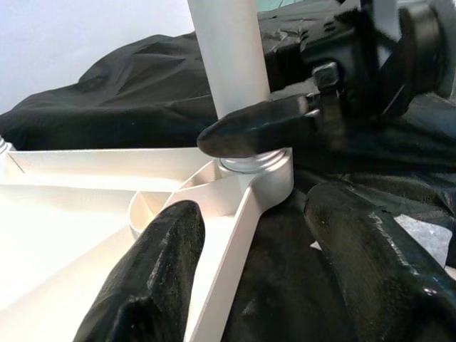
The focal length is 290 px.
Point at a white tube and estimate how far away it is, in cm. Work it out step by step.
Location: (226, 28)
Endpoints: (203, 59), (260, 44)
Size in pixels = √((260 − 203)² + (59 − 44)²) = 59 px
Actual size ≈ 3.5 cm
Distance = focal length × actual size ÷ size in pixels = 290 × 3.5 ÷ 59 = 17.2 cm
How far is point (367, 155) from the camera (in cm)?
22.3
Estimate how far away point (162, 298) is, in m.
0.060
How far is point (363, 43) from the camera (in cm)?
13.8
